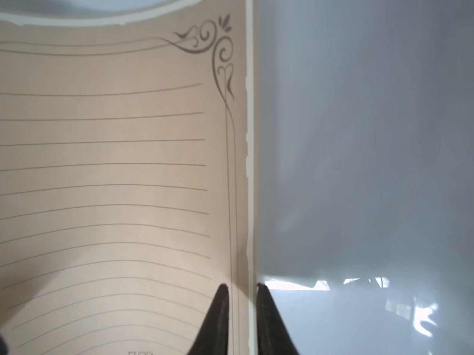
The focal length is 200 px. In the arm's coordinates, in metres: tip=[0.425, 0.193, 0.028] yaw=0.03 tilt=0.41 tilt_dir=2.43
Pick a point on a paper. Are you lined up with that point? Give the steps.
Paper: pixel (106, 148)
Spot straight below the gripper: (247, 280)
Gap right in the image ≈ -0.071 m
Gap up in the image ≈ 0.062 m
Image right, in the arm's axes = (cos(yaw), sin(yaw)) = (cos(0.03), sin(0.03)) = (1.000, 0.030)
Image up, in the arm's axes = (-sin(yaw), cos(yaw)) = (-0.030, 1.000)
Move = gap right × image right + gap up × image up = -0.071 × (1.000, 0.030) + 0.062 × (-0.030, 1.000) = (-0.073, 0.060) m
Target = tip + move = (0.425, 0.193) + (-0.073, 0.060) = (0.352, 0.253) m
Distance to move = √((-0.073)² + 0.060²) = 0.094 m
Lined up (within 0.02 m)? 0.094 ≥ 0.02, so no
